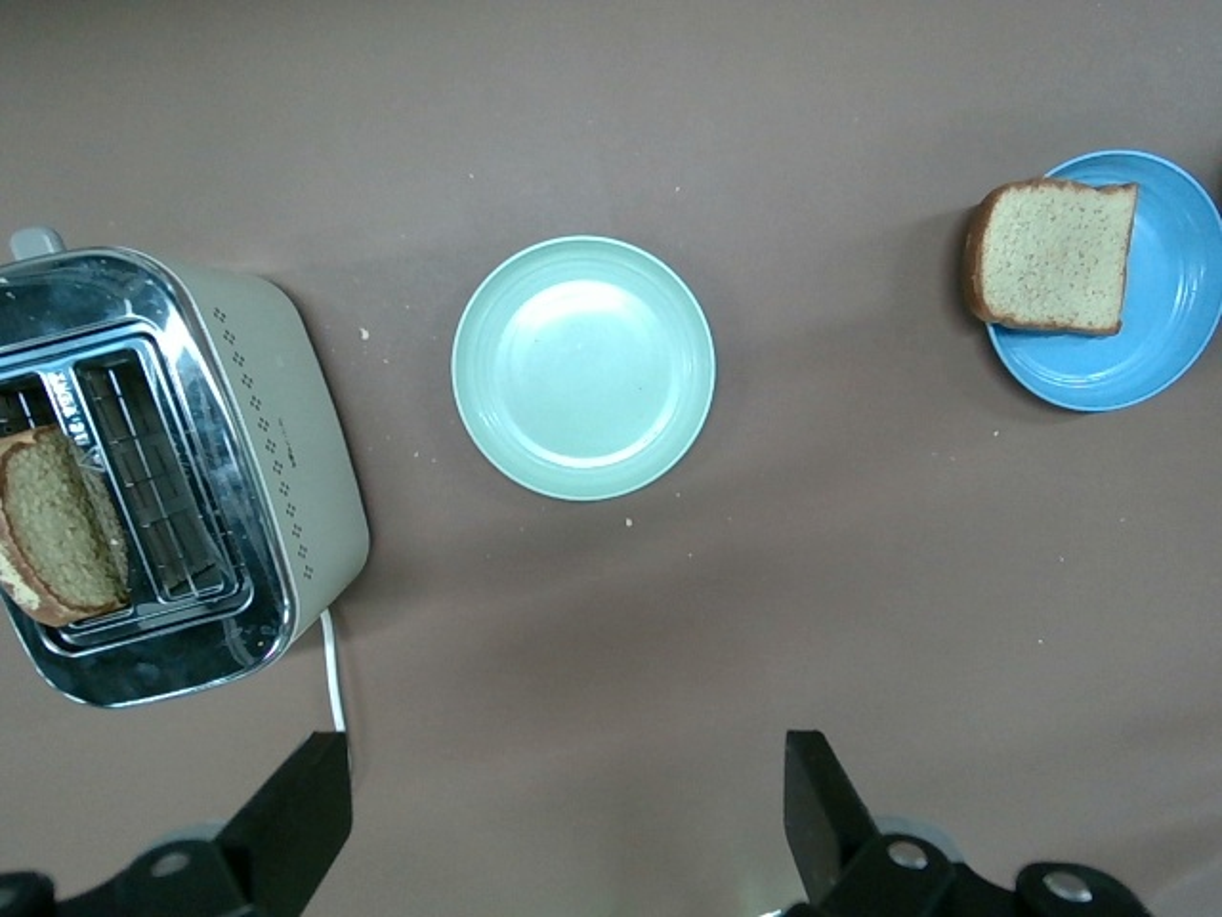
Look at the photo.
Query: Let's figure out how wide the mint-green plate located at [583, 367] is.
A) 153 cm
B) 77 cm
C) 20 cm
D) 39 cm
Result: C
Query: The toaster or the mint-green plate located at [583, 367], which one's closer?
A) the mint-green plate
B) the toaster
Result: B
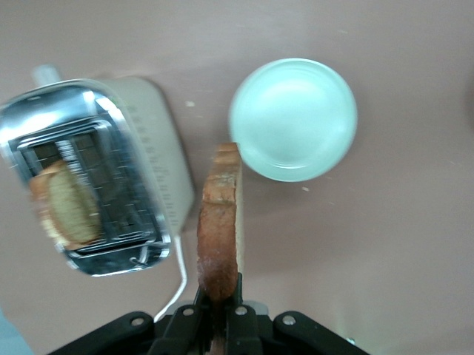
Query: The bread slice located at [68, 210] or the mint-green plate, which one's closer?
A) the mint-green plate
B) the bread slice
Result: B
